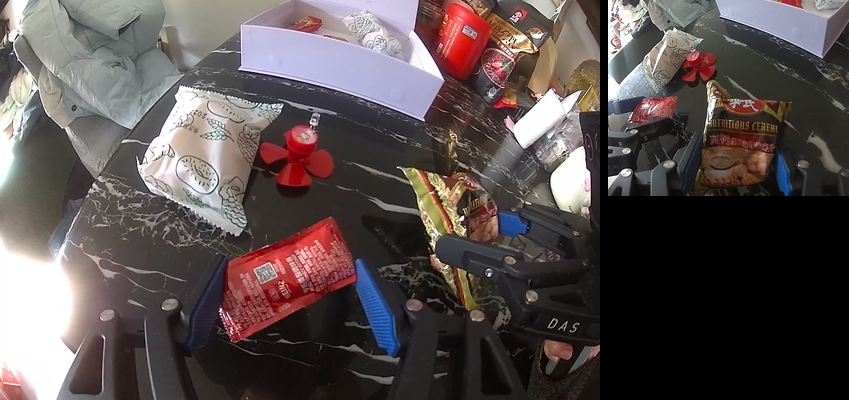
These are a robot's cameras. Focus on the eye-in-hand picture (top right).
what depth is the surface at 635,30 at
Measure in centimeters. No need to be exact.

78 cm.

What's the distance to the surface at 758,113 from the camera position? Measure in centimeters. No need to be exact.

10 cm.

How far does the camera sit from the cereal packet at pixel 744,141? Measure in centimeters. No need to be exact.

10 cm.

